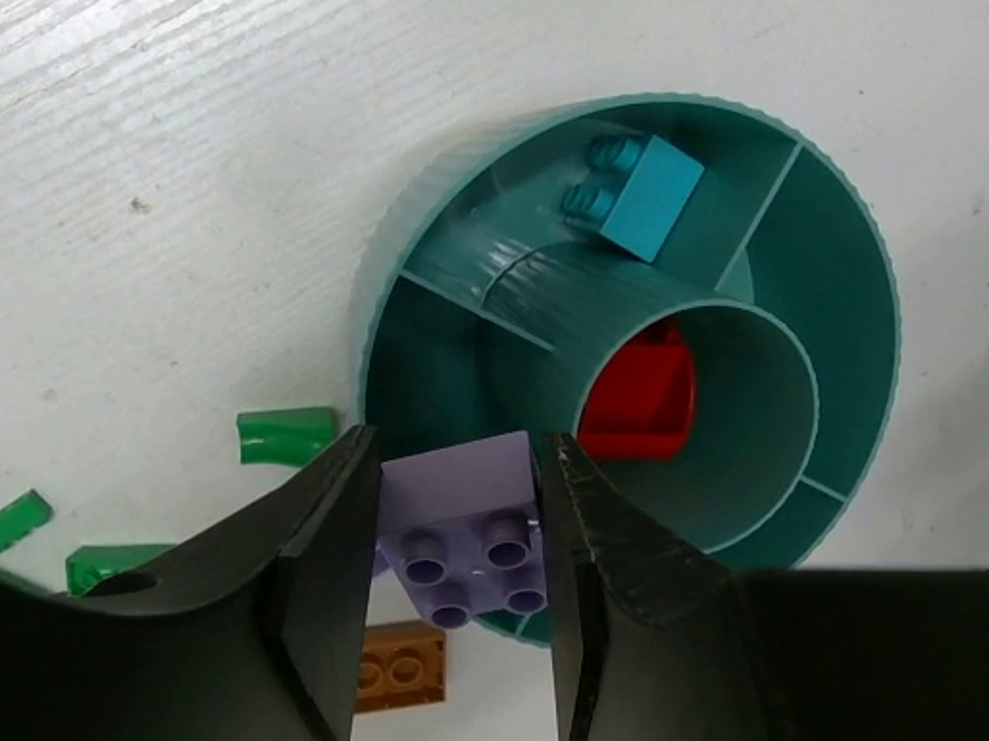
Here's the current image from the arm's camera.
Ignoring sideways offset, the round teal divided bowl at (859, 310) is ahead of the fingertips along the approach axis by 6.7 centimeters.
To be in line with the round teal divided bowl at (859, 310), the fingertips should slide 11.1 centimeters right.
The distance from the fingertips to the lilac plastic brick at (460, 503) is 1.2 centimeters.
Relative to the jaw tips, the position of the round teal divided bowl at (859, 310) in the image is higher.
